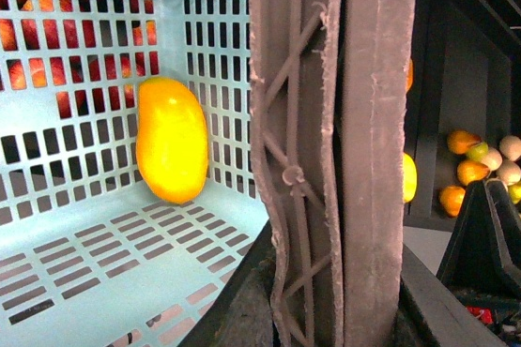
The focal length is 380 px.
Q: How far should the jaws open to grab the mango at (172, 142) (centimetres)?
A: roughly 6.2 cm
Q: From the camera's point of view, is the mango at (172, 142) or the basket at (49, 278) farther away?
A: the mango
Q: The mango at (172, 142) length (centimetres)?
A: roughly 11.3 cm
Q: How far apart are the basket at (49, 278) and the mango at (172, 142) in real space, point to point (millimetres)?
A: roughly 133 mm
